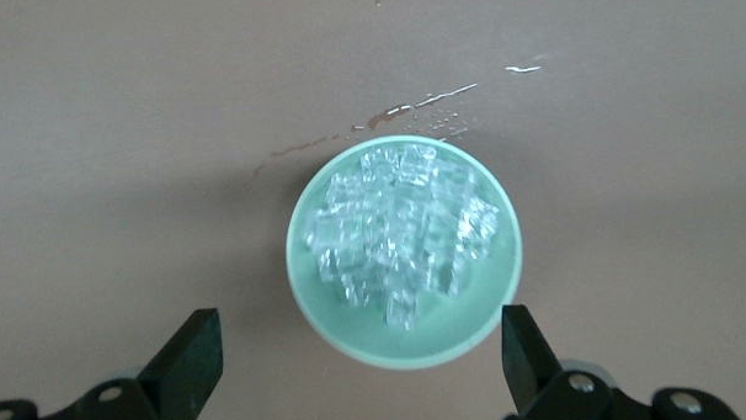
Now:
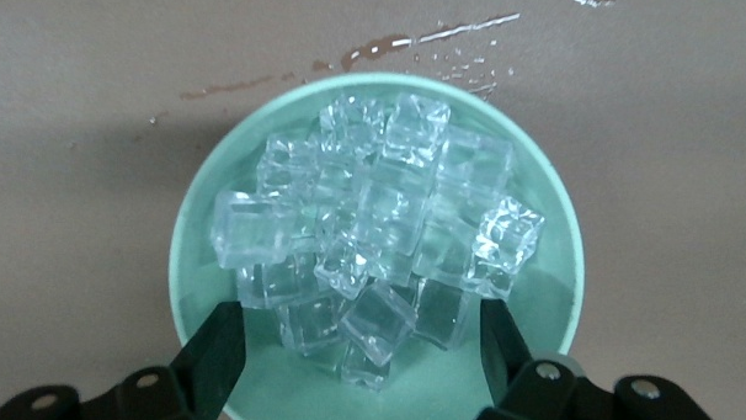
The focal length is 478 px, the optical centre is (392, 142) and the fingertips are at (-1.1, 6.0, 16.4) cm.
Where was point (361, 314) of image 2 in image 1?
[396, 277]
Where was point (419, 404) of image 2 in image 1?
[436, 331]
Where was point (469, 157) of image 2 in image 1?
[450, 176]
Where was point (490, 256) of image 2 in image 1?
[469, 235]
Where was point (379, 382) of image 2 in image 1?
[410, 318]
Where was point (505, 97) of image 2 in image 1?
[473, 136]
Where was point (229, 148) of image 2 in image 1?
[312, 186]
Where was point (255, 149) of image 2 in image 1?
[325, 183]
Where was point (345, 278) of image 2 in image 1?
[384, 257]
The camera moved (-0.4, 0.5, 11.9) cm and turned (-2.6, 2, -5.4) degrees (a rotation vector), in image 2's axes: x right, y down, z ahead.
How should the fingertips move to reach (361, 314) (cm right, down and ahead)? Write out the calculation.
In image 1: (396, 277)
Lens distortion: small
With the camera's turn undone = (396, 277) rotated by (2.6, -2, 5.4) degrees = (368, 253)
Shift in y = 253 - 314 = -61 px
Pixels from centre = 253 - 142 = 111 px
Depth = (focal length × move down - pixels from centre × move ahead) / shift = (478 × 0.5 - 111 × 11.9) / (-61) = (239 - 1320.9) / (-61) = -1081.9 / (-61) = 17.7 cm
Right of the camera = (x - centre x) × depth / focal length = (361 - 392) × 17.7 / 478 = -1.1 cm
Down from the camera = (y - centre y) × depth / focal length = (314 - 142) × 17.7 / 478 = 6.4 cm
From the fingertips = (right, down, depth) - fingertips = (-1.1, 6.4, 17.7) - (-1.1, 6.0, 16.4) = (0.0, 0.4, 1.3) cm
Between the fingers? maybe
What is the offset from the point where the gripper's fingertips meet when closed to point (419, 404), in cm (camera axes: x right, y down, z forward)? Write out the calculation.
In image 1: (436, 331)
Lens distortion: small
With the camera's turn undone = (436, 331) rotated by (2.6, -2, 5.4) degrees = (402, 308)
Shift in y = 308 - 404 = -96 px
Pixels from centre = 308 - 142 = 166 px
Depth = (focal length × move down - pixels from centre × move ahead) / shift = (478 × 0.5 - 166 × 11.9) / (-96) = (239 - 1975.4) / (-96) = -1736.4 / (-96) = 18.1 cm
Right of the camera = (x - centre x) × depth / focal length = (419 - 392) × 18.1 / 478 = 1.0 cm
Down from the camera = (y - centre y) × depth / focal length = (404 - 142) × 18.1 / 478 = 9.9 cm
From the fingertips = (right, down, depth) - fingertips = (1.0, 9.9, 18.1) - (-1.1, 6.0, 16.4) = (2.1, 3.9, 1.7) cm
Between the fingers? no
